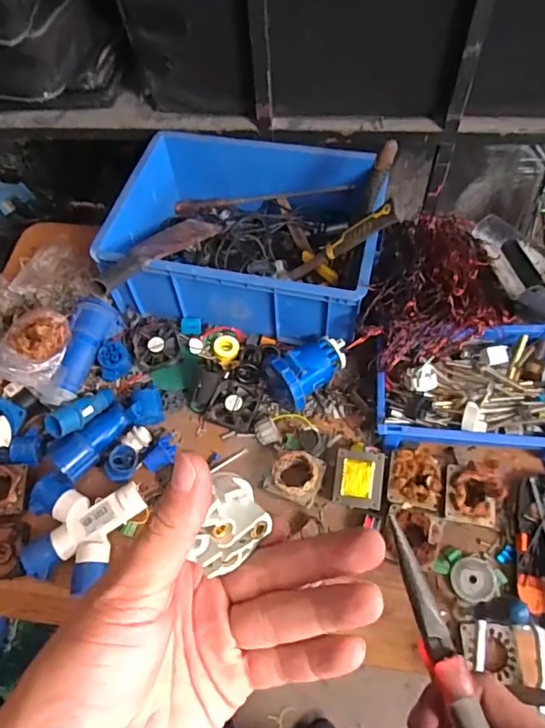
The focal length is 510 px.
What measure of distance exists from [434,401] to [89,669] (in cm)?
75.3

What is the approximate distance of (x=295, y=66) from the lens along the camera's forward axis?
3.173 feet

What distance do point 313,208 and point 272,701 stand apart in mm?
1202

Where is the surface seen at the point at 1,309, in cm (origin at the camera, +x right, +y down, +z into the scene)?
(-56.4, -11.4, 106.9)

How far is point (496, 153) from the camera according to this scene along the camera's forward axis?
1.322 meters

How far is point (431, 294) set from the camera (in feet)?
2.681

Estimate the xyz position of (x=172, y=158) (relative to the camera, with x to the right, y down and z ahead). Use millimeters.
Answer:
(-225, -462, 1155)

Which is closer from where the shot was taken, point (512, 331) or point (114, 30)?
point (512, 331)

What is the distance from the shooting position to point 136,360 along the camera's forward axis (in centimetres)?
95.6

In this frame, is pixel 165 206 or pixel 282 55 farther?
pixel 165 206

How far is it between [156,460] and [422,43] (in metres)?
0.870

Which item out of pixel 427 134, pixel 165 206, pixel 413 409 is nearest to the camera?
pixel 413 409

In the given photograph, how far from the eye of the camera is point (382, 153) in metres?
0.852

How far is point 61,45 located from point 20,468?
0.805 m

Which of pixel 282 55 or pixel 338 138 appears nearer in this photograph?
pixel 282 55

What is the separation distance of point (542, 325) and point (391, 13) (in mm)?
598

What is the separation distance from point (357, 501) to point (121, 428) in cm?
41.2

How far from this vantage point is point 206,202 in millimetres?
1166

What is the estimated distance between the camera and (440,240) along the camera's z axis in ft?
2.829

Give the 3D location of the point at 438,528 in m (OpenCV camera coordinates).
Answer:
(0.245, 0.243, 0.759)

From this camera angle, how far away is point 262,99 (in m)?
1.011

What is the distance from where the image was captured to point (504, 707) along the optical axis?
245mm

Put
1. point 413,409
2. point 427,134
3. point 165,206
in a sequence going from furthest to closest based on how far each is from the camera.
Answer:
point 165,206 > point 427,134 > point 413,409
